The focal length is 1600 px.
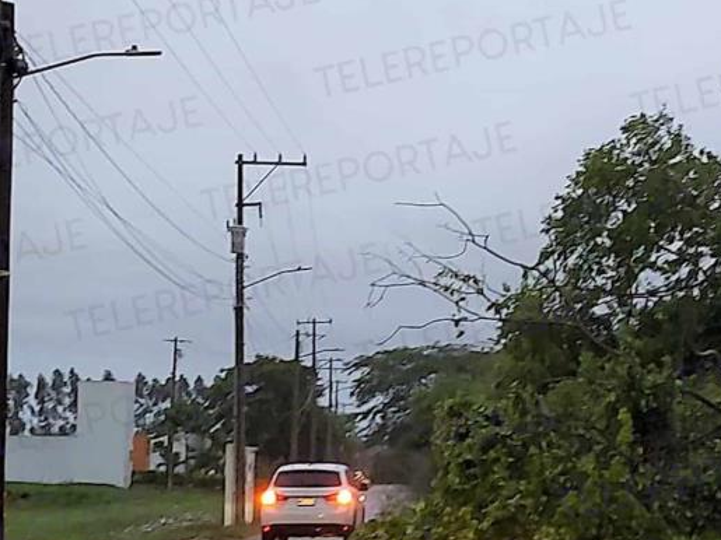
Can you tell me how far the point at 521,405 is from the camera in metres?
9.38

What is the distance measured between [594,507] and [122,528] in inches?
923

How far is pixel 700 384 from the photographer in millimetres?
9571

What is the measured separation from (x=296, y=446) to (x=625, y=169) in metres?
44.0

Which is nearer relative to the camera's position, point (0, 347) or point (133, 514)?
point (0, 347)

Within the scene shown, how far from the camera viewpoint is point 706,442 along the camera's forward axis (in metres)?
9.11

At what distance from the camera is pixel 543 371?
12.3 m

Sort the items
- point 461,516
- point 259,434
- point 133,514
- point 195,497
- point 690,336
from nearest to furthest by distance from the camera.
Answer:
point 461,516
point 690,336
point 133,514
point 195,497
point 259,434

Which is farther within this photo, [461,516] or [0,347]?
[0,347]

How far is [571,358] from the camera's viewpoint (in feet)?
39.6

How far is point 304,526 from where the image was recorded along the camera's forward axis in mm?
27694

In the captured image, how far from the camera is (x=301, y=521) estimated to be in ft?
90.6

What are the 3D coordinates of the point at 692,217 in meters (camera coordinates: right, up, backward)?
(2.70, 0.43, -12.93)

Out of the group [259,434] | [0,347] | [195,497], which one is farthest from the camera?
[259,434]

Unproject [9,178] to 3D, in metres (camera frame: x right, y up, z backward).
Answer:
(-3.63, 0.95, -16.81)

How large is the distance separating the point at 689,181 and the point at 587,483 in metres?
5.19

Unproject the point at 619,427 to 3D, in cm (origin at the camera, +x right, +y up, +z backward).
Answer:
(146, -89, -897)

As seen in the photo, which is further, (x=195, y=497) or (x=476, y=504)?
(x=195, y=497)

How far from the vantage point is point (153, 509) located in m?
39.7

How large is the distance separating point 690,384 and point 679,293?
282cm

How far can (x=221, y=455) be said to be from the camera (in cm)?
5760

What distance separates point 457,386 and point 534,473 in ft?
23.6

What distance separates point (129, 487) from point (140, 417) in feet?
66.0
